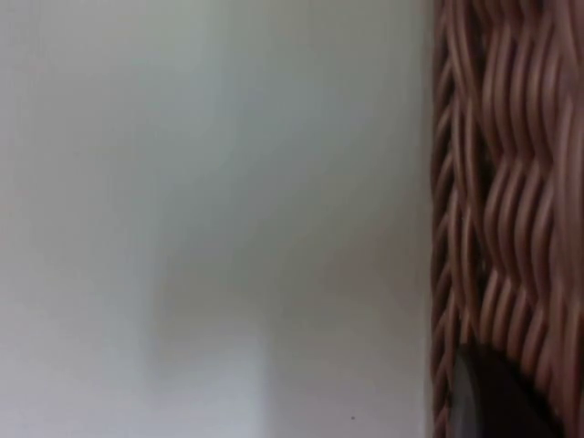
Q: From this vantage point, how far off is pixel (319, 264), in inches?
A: 5.5 inches.
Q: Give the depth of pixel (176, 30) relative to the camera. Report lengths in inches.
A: 4.8 inches.
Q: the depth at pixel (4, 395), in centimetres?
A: 11.8 centimetres.
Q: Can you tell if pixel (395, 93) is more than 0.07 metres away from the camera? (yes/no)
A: Yes.
